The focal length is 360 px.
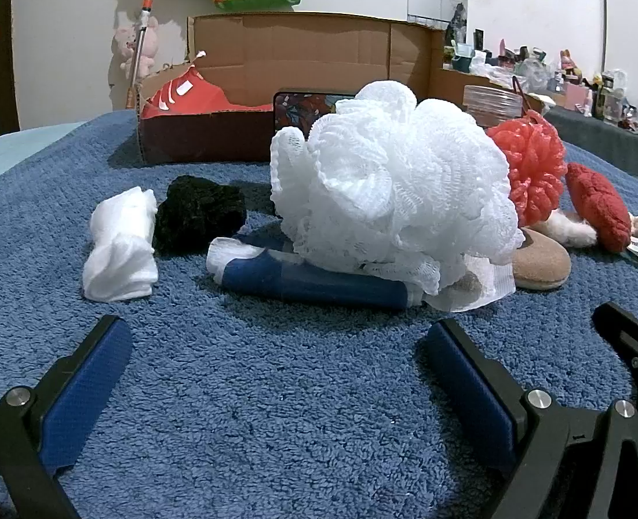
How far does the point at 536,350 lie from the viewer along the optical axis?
0.359 feet

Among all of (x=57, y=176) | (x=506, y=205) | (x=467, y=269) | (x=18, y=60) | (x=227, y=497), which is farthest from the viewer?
(x=18, y=60)

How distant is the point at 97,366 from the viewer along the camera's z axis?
0.260 feet

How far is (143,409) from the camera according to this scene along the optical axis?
0.084m

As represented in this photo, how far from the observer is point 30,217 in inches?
6.40

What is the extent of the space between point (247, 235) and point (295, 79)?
0.376 metres

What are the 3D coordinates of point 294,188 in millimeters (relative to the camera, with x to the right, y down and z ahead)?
(-8, -23, 113)

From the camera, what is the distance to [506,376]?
80mm

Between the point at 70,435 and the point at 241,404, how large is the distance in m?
0.046

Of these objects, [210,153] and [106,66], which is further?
[106,66]

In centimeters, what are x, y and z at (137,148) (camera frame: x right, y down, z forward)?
(-16.4, -9.8, 28.3)

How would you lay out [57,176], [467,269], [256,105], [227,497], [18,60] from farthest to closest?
1. [18,60]
2. [256,105]
3. [57,176]
4. [467,269]
5. [227,497]

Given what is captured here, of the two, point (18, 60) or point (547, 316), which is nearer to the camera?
point (547, 316)

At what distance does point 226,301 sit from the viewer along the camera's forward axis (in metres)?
0.126

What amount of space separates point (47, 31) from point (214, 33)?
4.259 ft

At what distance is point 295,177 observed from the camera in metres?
0.111

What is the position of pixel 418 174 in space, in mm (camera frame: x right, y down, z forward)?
(29, -23, 96)

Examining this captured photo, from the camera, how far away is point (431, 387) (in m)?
0.099

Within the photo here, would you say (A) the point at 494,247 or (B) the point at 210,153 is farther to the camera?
(B) the point at 210,153

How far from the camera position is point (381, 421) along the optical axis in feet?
0.293

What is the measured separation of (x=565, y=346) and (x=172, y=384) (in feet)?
0.448

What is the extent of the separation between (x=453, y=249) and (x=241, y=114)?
0.599 ft

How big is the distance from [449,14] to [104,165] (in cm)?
154.2
